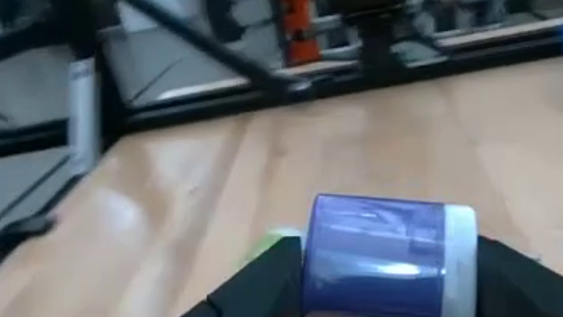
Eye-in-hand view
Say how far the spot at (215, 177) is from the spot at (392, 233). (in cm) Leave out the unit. 42.2
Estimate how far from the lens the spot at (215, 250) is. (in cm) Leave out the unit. 39.2
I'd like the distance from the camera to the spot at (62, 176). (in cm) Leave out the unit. 60.9
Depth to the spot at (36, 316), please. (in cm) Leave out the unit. 37.1
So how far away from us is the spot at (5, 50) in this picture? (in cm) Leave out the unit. 82.7
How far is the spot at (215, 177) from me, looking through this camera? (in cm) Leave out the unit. 51.3
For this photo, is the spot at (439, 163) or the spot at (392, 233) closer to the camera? spot at (392, 233)
